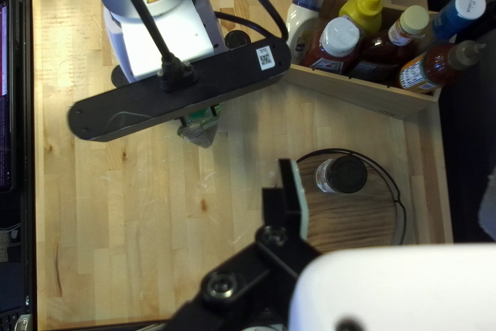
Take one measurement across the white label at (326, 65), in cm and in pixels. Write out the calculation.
Real size ~ 4.8 cm
Edges: (314, 63), (342, 68)
Apparent size = sqrt((342 - 314)**2 + (68 - 63)**2) = 28 px
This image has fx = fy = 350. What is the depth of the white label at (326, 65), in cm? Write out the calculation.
Distance from the camera = focal length * real size / apparent size = 350 * 4.8 / 28 = 60.0 cm
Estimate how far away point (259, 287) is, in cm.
9.9
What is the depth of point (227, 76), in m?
0.271
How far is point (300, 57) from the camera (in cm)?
62.1
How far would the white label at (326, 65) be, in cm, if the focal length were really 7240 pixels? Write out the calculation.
Distance from the camera = focal length * real size / apparent size = 7240 * 4.8 / 28 = 1241.1 cm
